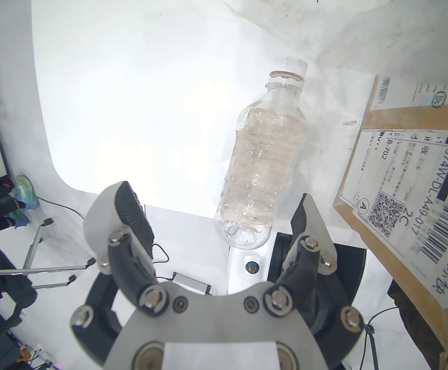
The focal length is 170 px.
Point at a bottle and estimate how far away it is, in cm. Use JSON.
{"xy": [273, 127], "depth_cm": 13.8}
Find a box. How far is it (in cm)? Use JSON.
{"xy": [392, 194], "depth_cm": 11.5}
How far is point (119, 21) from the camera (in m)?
0.180
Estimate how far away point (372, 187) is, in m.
0.138
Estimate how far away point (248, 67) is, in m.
0.172
